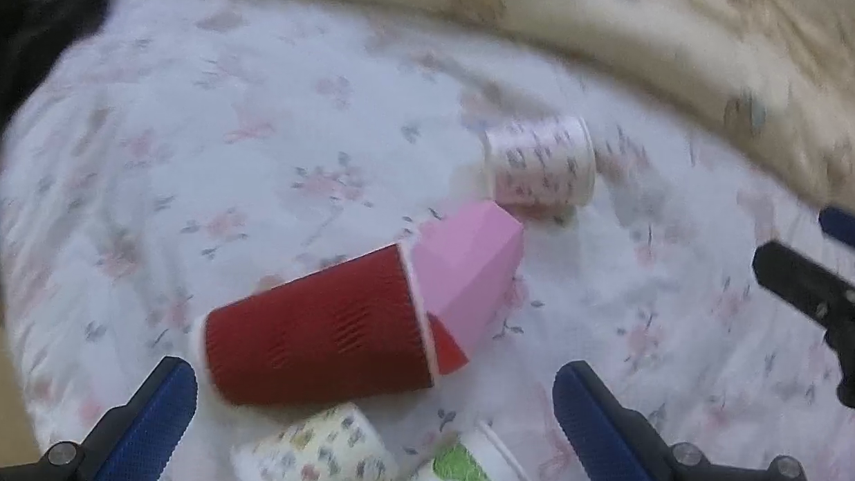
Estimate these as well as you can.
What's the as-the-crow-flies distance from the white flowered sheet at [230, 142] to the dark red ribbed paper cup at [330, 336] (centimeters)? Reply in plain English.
The white flowered sheet at [230, 142] and the dark red ribbed paper cup at [330, 336] are 23.0 centimetres apart.
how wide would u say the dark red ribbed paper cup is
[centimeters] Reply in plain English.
A grasp on the dark red ribbed paper cup requires a jaw opening of about 6.7 centimetres.
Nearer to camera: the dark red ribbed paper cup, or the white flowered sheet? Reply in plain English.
In the comparison between the dark red ribbed paper cup and the white flowered sheet, the closer to the camera is the dark red ribbed paper cup.
